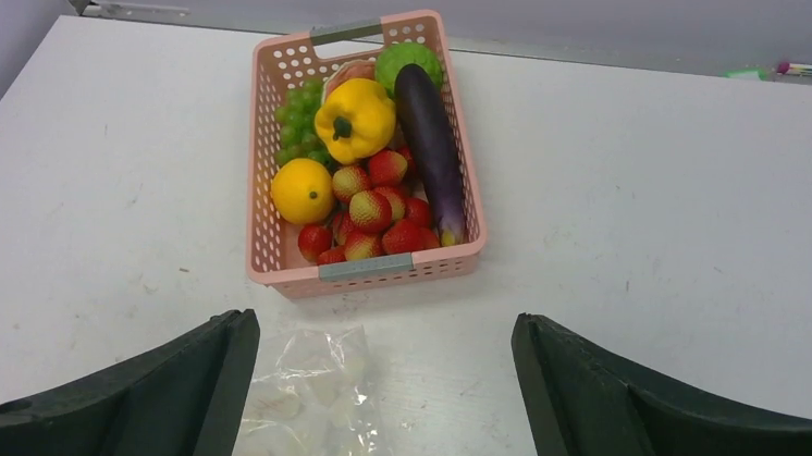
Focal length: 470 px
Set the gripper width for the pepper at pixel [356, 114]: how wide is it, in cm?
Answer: 7.8 centimeters.
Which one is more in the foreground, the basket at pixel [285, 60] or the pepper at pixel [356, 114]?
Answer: The pepper.
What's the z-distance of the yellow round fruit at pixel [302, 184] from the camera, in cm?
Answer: 44.5 centimeters.
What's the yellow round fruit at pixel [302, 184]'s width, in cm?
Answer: 5.9 centimeters.
